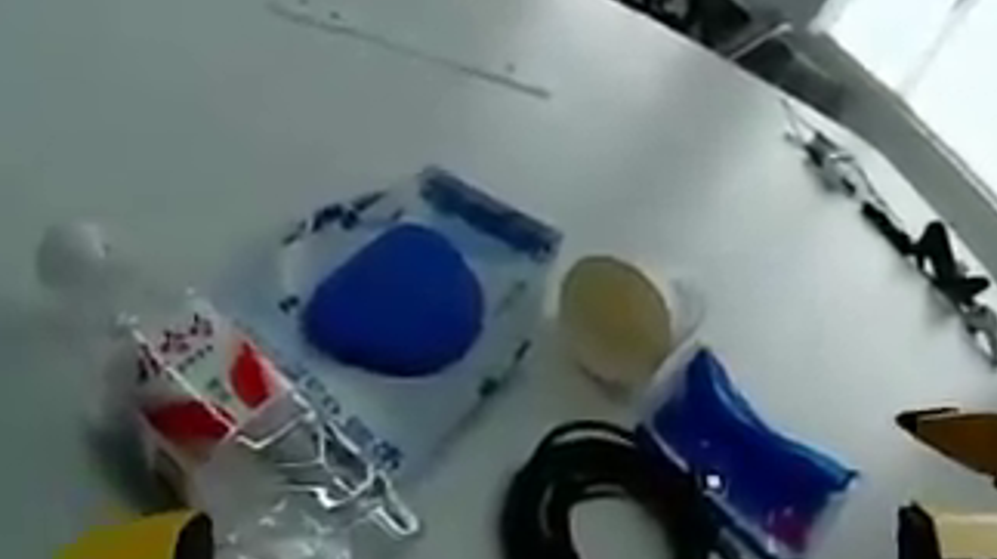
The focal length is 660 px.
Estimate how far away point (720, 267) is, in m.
0.577
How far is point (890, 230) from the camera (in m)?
1.085
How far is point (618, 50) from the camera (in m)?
0.982
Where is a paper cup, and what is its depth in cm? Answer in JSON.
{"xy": [628, 313], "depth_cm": 35.5}
